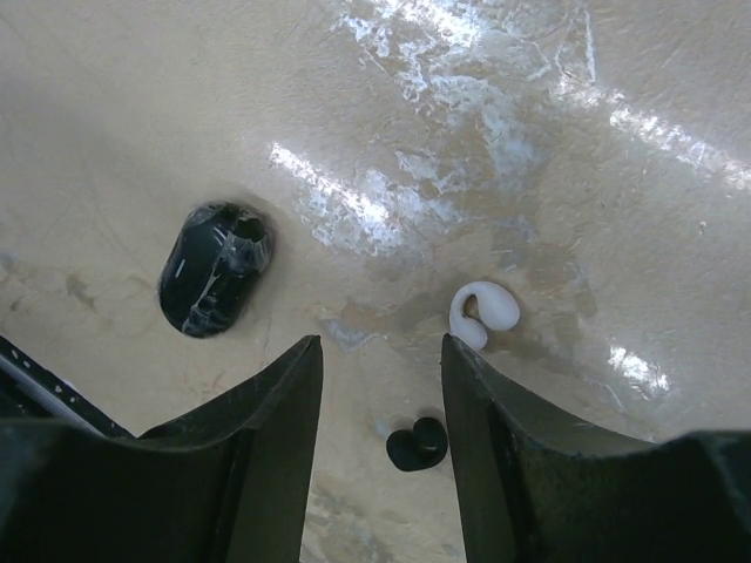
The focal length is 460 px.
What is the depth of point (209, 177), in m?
0.20
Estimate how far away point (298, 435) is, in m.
0.11
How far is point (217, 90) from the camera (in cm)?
19.0
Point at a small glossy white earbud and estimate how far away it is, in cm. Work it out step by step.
Pixel: (499, 311)
Edge pixels: (463, 288), (492, 330)
Span in pixels = √((492 − 463)² + (330 − 288)²) = 51 px
Actual span ≈ 2.0 cm
Distance from the camera = focal length × actual span ÷ span in pixels = 460 × 2.0 ÷ 51 = 18.0 cm
